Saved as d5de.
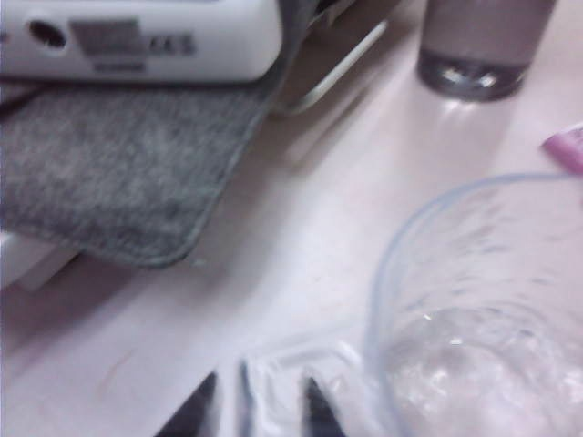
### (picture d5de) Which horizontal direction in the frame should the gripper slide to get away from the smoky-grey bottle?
left

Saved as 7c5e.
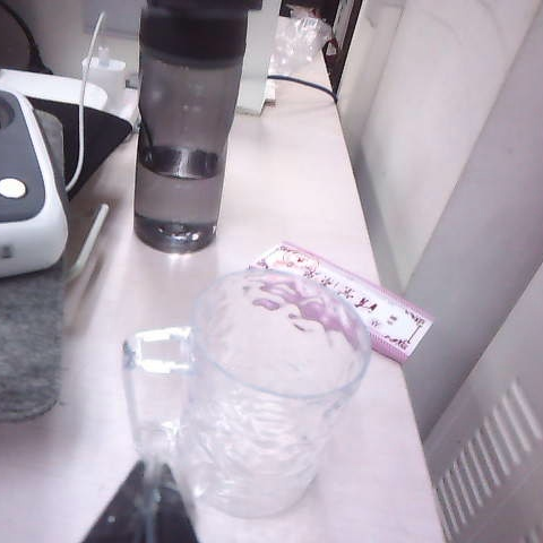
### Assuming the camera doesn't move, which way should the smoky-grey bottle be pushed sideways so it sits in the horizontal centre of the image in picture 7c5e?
right

